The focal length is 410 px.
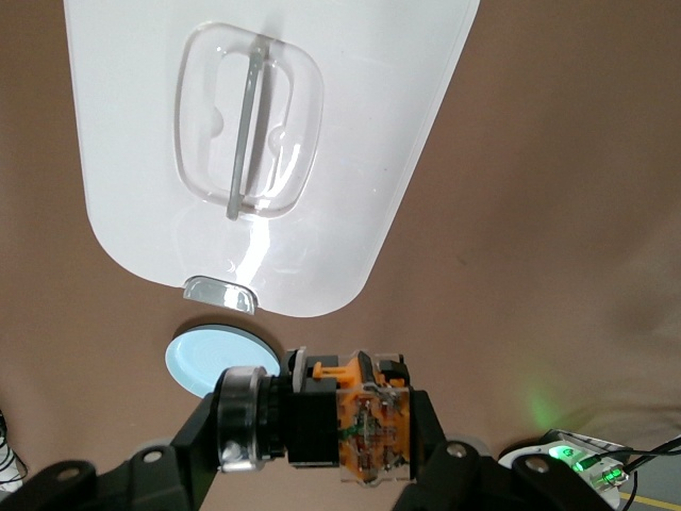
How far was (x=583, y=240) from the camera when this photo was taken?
19.35 inches

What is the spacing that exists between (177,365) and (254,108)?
530mm

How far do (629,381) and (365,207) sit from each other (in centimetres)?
58.4

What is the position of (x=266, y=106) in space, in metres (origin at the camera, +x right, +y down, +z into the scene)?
(-0.051, -0.100, 0.273)

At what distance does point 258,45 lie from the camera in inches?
9.91

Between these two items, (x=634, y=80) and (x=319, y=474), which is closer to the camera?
(x=634, y=80)

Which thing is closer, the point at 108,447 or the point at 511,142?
the point at 511,142

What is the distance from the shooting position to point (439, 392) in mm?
681

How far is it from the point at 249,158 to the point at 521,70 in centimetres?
27.9

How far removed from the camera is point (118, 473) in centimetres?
11.2

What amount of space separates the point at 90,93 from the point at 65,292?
1.442 feet

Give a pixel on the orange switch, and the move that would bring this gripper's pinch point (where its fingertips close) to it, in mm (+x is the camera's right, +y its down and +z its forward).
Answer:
(378, 434), offset (22, -3, -32)

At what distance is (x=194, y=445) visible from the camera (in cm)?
12.1

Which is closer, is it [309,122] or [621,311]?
[309,122]

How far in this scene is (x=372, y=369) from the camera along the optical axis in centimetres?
14.3

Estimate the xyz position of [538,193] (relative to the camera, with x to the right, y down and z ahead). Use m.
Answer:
(0.221, -0.072, 0.462)

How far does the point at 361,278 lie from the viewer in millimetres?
357

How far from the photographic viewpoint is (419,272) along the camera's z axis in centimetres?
53.6
